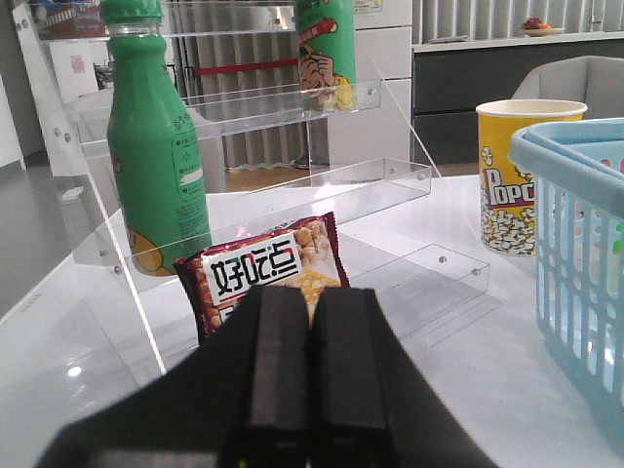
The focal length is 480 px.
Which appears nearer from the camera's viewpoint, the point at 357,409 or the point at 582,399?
the point at 357,409

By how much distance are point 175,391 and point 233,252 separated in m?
0.29

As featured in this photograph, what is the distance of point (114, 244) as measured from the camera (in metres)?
0.35

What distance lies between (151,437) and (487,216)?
1.973ft

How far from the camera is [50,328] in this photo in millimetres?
509

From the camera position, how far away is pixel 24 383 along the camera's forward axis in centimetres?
42.3

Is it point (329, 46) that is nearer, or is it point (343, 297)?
point (343, 297)

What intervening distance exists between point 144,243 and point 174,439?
1.077 ft

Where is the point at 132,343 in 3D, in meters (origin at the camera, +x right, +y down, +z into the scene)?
(-0.178, 0.129, 0.473)

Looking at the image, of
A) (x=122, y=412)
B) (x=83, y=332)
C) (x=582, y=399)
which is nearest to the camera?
(x=122, y=412)

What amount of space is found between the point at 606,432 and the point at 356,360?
337 mm

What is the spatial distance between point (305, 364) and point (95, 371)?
1.354 feet

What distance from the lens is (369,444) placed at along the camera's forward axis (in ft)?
0.23

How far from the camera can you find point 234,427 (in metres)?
0.07

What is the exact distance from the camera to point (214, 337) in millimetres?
90

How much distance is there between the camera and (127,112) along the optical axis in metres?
0.34

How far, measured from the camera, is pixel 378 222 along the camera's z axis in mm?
740

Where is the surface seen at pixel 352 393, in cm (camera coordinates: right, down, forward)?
(0.6, 2.9, 7.6)

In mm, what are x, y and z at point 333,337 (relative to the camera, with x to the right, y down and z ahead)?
(4, 24, 92)

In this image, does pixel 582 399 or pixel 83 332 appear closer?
pixel 582 399

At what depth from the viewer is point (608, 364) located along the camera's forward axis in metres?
0.33

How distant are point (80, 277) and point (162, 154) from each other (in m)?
0.35

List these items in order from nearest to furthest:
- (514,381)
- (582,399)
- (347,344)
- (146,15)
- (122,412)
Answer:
(122,412) → (347,344) → (146,15) → (582,399) → (514,381)
